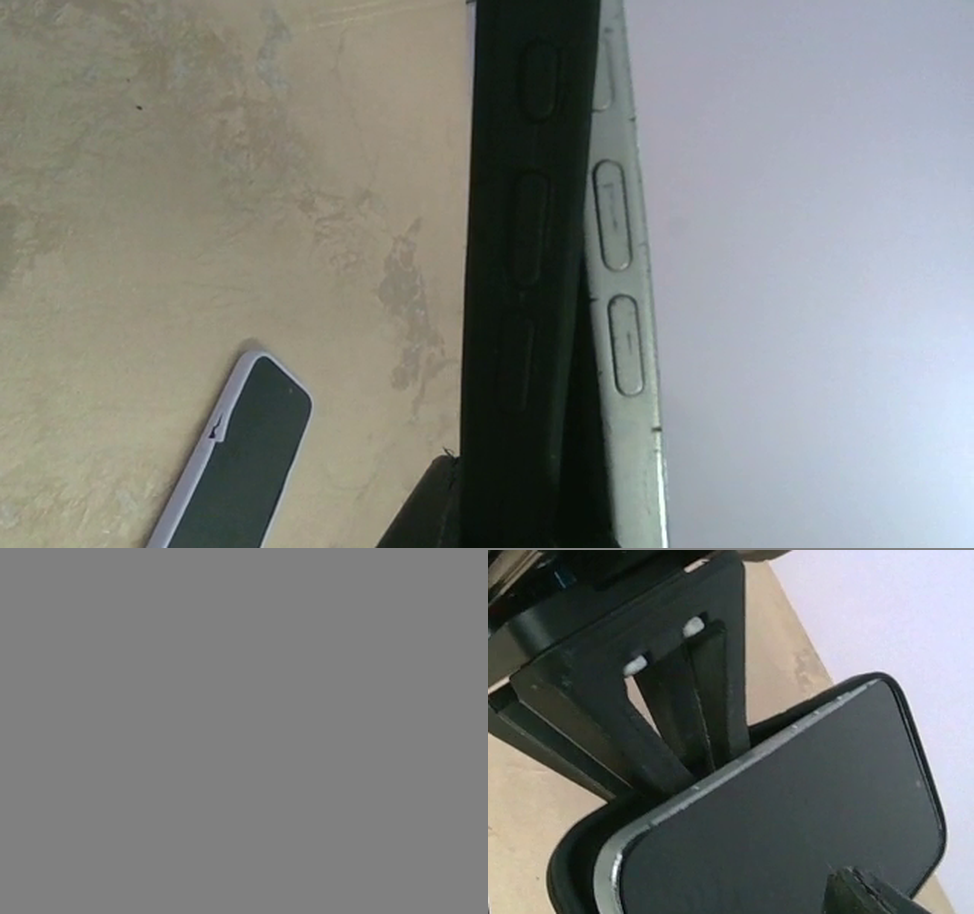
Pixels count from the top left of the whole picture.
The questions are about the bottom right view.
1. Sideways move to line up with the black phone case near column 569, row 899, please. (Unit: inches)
0.7 in to the left
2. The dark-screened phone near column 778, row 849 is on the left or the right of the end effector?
right
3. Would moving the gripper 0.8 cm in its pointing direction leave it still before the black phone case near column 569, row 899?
yes
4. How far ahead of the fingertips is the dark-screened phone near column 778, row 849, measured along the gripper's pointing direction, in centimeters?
around 4.3 cm
